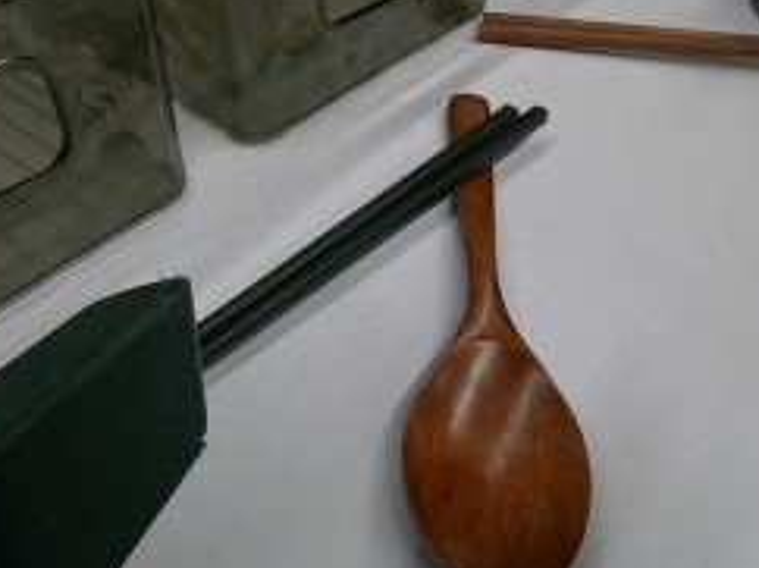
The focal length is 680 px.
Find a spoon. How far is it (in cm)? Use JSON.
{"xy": [497, 462], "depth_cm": 14.9}
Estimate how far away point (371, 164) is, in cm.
23.4
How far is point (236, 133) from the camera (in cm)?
23.1
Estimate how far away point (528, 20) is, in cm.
30.6
